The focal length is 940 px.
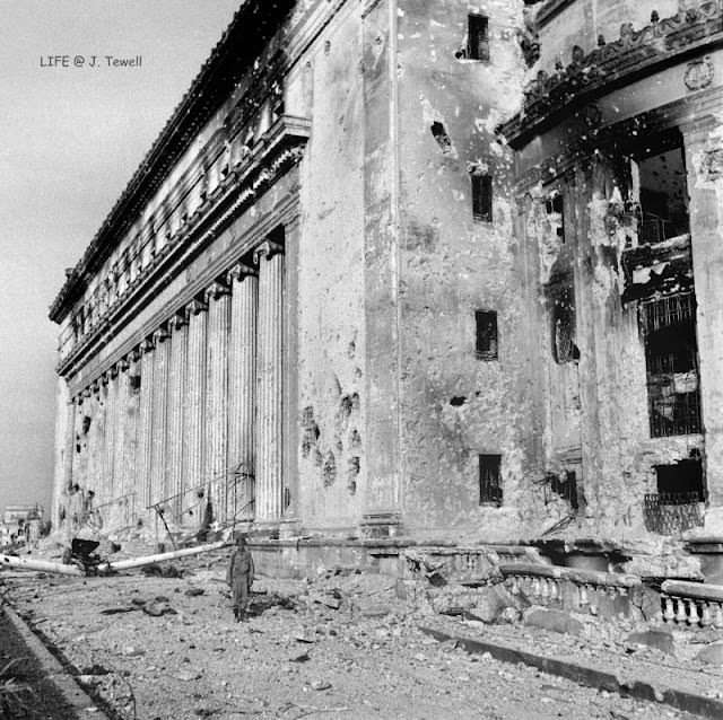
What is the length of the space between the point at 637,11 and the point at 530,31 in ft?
10.3

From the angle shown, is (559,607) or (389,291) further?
(389,291)

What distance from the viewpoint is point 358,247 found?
19781 millimetres

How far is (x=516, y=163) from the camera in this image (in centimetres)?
1988

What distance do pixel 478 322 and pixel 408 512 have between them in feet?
13.7

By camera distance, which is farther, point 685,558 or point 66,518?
point 66,518

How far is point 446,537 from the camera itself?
16.8 m

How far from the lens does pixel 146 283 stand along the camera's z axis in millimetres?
36938

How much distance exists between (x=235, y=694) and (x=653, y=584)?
4.75 m

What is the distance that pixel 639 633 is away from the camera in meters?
10.4

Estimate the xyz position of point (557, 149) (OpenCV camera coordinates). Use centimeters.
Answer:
(390, -419, 1867)

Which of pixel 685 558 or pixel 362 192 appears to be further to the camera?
pixel 362 192

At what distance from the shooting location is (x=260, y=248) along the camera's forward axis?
82.5 ft

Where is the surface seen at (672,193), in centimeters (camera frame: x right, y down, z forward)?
(660, -353, 1989)

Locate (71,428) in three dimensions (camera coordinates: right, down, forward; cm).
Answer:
(-1685, 397, 5456)

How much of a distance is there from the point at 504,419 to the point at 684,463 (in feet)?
12.3

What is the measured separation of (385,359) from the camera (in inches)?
718

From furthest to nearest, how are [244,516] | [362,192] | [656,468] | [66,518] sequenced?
[66,518] > [244,516] > [362,192] > [656,468]

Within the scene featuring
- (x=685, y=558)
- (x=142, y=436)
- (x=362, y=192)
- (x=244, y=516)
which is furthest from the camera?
(x=142, y=436)

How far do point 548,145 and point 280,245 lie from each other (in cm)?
839

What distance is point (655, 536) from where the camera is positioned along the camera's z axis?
51.3 feet

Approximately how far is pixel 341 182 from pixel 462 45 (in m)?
3.86

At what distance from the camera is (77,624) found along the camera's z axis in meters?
14.3
